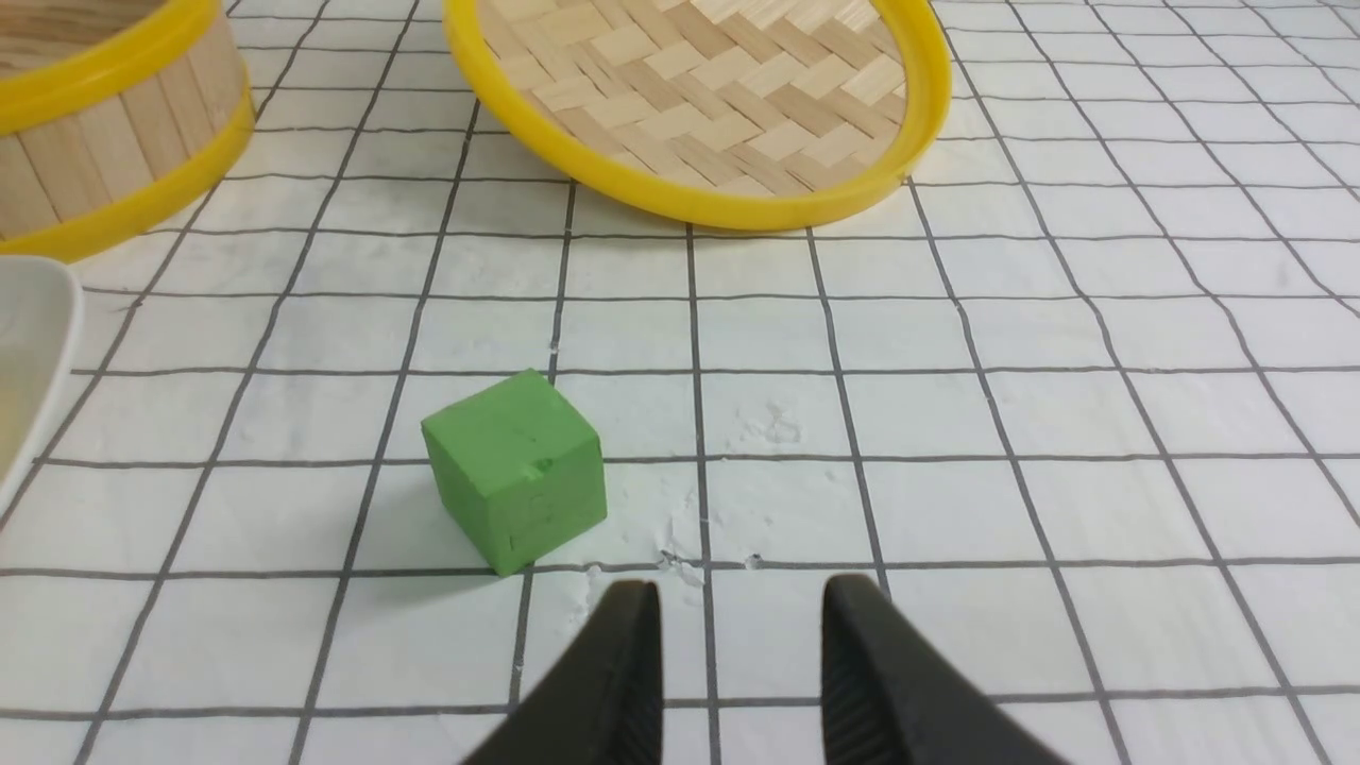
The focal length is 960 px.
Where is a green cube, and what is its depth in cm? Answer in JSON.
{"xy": [519, 470], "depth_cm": 24.0}
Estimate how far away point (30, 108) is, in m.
0.322
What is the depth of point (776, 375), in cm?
32.2
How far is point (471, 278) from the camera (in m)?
0.357
